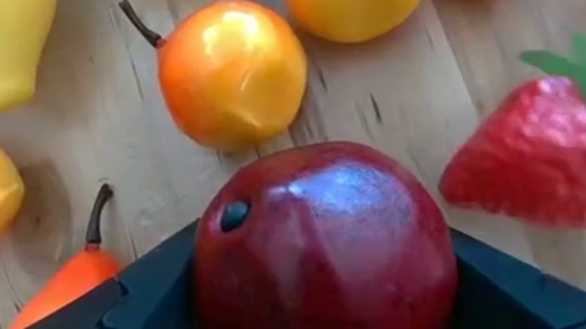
The photo places the strawberry located at [549, 160] at a depth of 8.9 centimetres.
The vector from the spot at pixel [26, 51] to the strawberry located at [549, 160] has a length of 10.8 centimetres.
The distance from the dark-red plum located at [325, 271] to the spot at pixel [79, 70] is 8.4 centimetres.
The depth of the spot at pixel [354, 310] is 6.8 centimetres.
Of the spot at pixel [421, 170] and the dark-red plum located at [325, 271], the camera is farther from the spot at pixel [421, 170].
Of the spot at pixel [26, 51] and the spot at pixel [225, 300], the lower depth value goes to the spot at pixel [225, 300].
The camera is separated from the spot at pixel [476, 83] by 11.2 centimetres.
The spot at pixel [451, 100] is at a depth of 11.2 centimetres.
